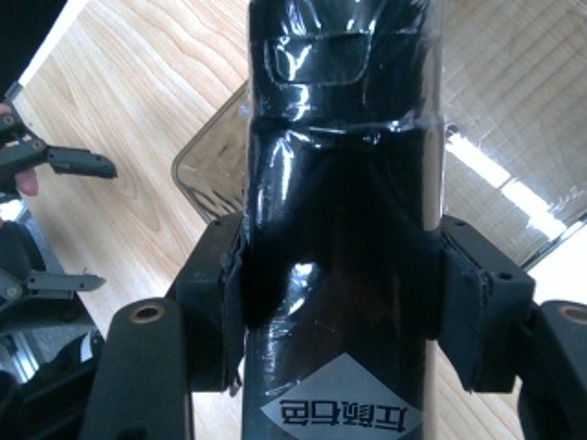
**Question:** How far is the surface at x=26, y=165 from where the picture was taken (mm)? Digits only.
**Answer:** 256

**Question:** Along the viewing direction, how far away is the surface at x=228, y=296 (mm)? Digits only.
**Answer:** 74

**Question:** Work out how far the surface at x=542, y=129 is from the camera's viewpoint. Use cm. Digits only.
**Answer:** 22.2

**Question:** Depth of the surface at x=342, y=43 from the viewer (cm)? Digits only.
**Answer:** 6.9

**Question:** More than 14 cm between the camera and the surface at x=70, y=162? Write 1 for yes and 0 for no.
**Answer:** 1

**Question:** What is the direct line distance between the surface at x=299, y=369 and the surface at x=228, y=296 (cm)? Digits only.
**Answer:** 2.0

